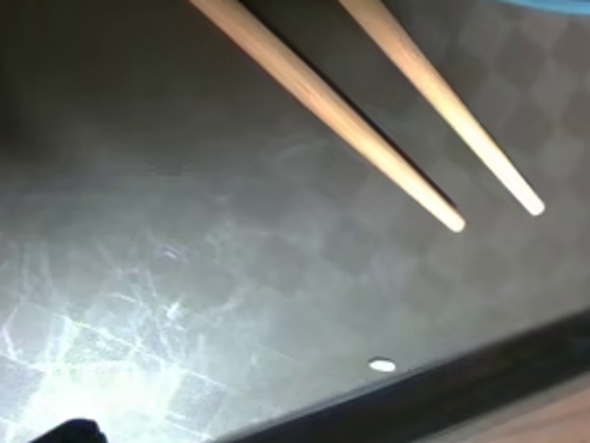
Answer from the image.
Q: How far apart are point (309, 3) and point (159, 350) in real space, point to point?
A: 83 mm
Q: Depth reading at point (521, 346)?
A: 187 mm
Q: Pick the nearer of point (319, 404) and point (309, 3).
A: Point (309, 3)
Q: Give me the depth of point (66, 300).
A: 156 mm
